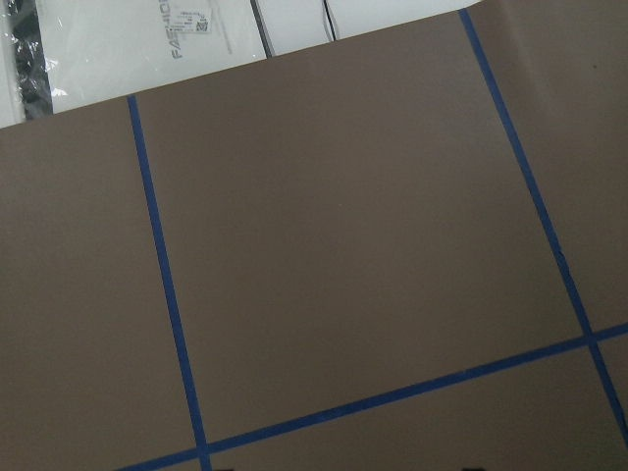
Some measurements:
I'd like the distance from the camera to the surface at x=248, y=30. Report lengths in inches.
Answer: 22.9 in
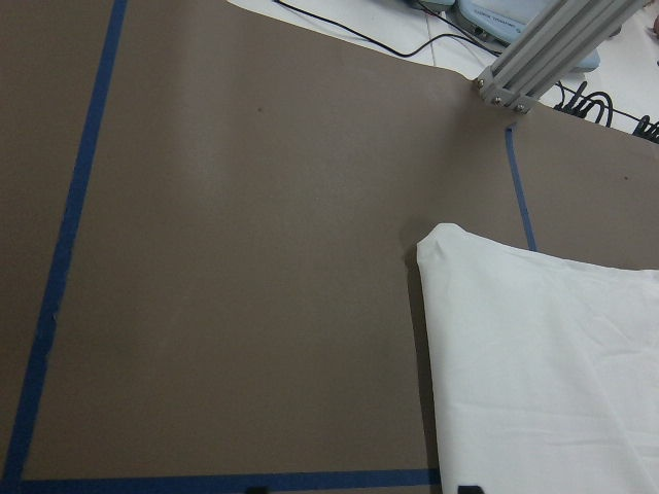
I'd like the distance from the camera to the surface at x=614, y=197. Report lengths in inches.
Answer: 22.0 in
